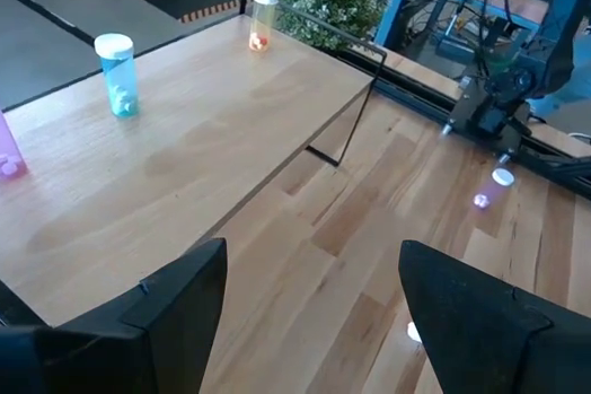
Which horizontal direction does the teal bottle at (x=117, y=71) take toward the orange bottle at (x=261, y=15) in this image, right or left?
Right.

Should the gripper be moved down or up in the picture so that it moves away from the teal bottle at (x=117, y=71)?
Down.

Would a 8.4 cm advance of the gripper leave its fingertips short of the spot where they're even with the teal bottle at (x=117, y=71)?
Yes.

